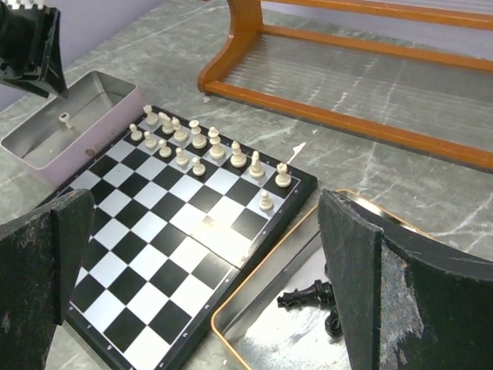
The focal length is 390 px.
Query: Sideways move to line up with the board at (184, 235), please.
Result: 33 millimetres left.
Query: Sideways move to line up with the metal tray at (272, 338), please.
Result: 54 millimetres right.
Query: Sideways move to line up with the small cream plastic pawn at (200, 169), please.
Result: 19 millimetres left.
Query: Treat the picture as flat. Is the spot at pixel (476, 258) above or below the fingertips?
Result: Below.
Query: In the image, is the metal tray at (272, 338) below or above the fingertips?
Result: Below.
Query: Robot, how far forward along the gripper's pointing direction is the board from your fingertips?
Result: Roughly 126 millimetres.
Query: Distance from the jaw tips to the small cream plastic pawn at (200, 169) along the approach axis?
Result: Roughly 215 millimetres.
